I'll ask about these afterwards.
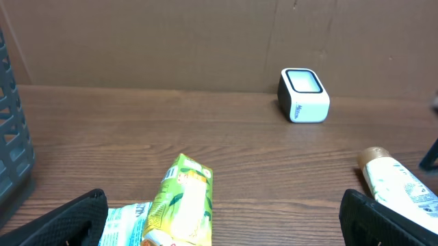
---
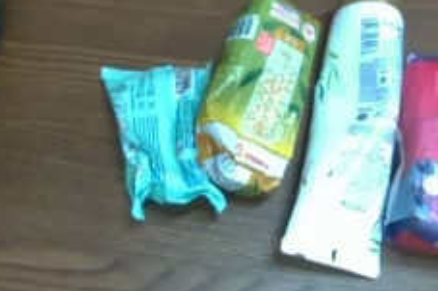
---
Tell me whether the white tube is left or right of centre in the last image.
right
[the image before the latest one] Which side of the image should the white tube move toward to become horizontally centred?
left
